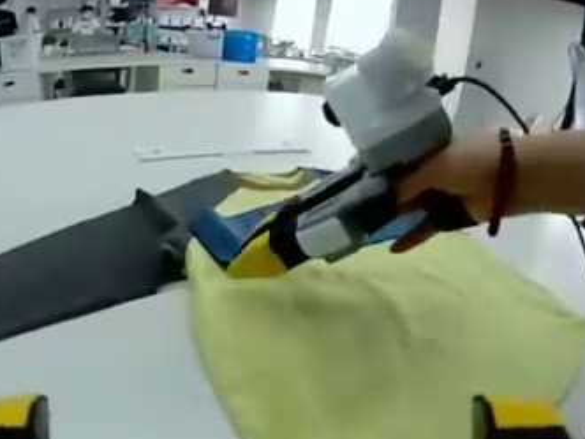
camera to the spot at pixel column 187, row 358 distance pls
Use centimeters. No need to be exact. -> ~21 cm.
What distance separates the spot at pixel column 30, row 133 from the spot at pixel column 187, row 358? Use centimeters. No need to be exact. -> ~64 cm.
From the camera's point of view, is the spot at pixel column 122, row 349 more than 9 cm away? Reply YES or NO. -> YES.
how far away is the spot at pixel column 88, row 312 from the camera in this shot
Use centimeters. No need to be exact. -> ~23 cm.
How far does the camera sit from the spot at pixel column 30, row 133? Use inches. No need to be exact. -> ~23 in.
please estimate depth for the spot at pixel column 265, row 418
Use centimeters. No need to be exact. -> ~18 cm.
